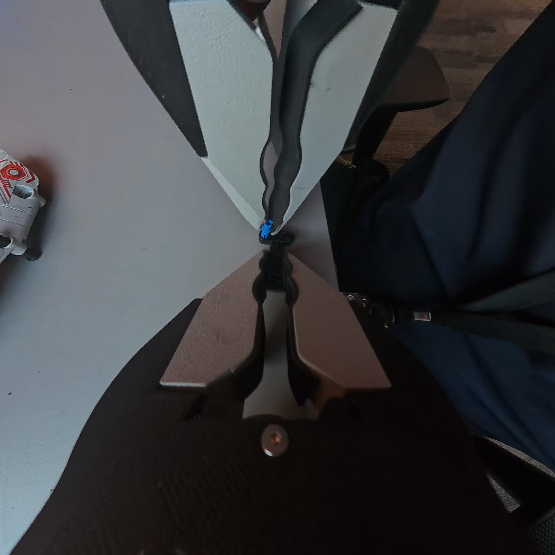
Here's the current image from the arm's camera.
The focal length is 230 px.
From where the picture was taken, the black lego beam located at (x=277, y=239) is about 6 inches away.
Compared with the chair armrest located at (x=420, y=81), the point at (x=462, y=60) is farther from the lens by 42 inches.
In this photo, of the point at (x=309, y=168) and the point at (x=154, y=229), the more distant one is the point at (x=154, y=229).
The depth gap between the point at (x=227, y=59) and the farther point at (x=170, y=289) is 3 inches.
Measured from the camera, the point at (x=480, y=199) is 7 inches away.
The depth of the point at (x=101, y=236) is 6 inches.
